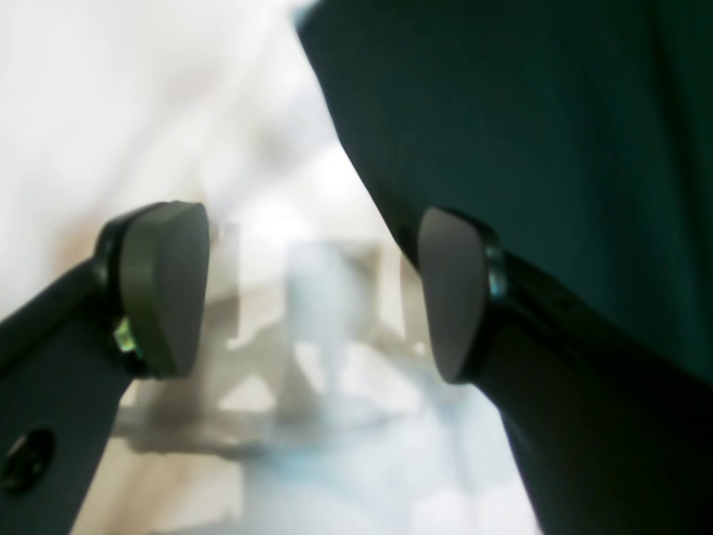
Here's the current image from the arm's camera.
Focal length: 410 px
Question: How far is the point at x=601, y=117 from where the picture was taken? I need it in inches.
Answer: About 6.6 in.

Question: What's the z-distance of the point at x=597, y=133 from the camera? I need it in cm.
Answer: About 16.8 cm.

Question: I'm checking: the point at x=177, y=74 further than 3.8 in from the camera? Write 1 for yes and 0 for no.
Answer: 1

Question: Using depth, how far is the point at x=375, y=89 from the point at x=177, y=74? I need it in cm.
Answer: About 7.5 cm.

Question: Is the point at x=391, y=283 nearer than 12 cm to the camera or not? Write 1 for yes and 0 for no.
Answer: 0

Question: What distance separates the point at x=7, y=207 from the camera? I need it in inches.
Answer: About 5.8 in.

